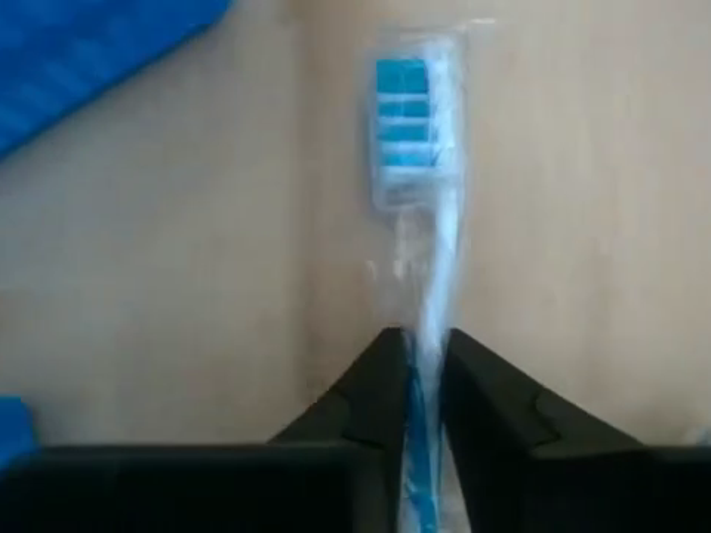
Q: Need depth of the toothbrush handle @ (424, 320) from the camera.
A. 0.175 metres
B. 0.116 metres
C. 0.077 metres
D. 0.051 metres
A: B.
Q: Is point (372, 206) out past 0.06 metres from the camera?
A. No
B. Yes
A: B.
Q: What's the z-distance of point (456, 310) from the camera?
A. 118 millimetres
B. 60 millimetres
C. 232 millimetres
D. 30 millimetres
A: A.
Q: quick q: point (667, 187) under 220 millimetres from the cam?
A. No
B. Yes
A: B.
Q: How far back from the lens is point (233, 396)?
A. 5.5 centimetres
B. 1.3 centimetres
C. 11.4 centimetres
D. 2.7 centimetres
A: C.
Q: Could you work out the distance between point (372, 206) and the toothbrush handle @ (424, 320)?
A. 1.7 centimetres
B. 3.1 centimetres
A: B.
